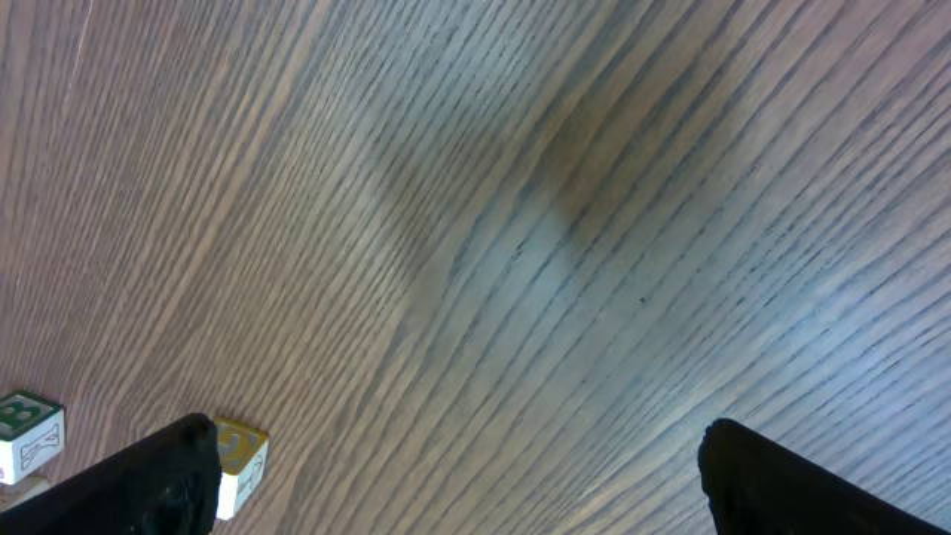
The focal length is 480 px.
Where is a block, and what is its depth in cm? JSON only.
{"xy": [31, 415], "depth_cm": 25.8}
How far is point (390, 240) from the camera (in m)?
0.20
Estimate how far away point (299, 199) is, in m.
0.20
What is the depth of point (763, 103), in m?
0.16
